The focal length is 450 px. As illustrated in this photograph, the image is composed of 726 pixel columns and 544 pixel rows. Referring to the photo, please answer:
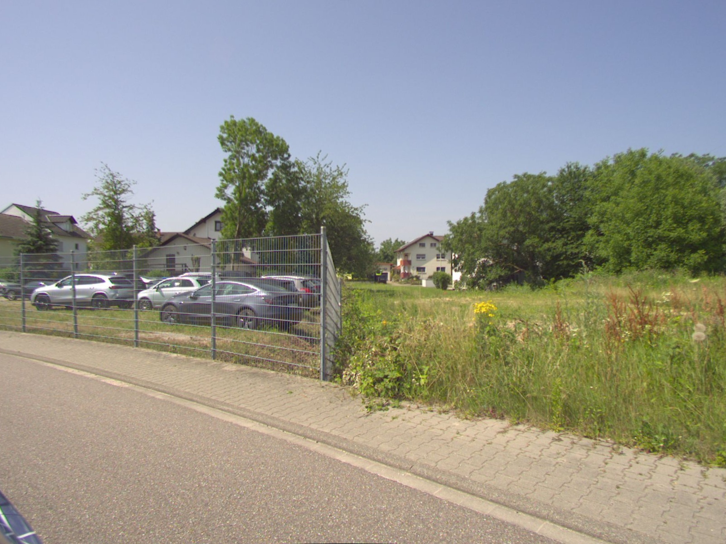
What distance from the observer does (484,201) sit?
4730cm

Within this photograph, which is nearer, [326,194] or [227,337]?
[227,337]

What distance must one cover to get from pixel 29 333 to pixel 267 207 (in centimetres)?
3358

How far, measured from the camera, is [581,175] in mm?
43715

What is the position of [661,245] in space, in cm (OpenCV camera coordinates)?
(2117, -181, 3284)

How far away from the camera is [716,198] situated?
117ft

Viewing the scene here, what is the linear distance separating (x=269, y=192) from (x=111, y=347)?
36.0m

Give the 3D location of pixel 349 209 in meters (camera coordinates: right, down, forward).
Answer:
(-1.33, -5.88, 43.86)

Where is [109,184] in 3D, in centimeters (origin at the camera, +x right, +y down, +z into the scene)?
(-2414, -810, 4228)

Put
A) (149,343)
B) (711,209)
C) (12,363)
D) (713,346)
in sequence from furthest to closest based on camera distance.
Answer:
(711,209) > (149,343) > (12,363) > (713,346)

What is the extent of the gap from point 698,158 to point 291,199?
137 ft

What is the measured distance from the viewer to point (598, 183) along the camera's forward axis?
39822mm

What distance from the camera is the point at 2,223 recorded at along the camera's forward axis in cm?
5595

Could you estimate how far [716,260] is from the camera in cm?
3410

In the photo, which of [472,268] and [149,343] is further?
[472,268]

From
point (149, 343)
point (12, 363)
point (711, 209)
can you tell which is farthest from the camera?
point (711, 209)

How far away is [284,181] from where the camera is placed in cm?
4661

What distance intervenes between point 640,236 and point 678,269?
328cm

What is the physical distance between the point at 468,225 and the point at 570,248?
9354 mm

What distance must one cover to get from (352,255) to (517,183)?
55.4 feet

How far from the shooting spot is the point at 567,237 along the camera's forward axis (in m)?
42.8

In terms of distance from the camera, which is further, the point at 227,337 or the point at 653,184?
the point at 653,184

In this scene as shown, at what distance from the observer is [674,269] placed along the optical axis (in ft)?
107
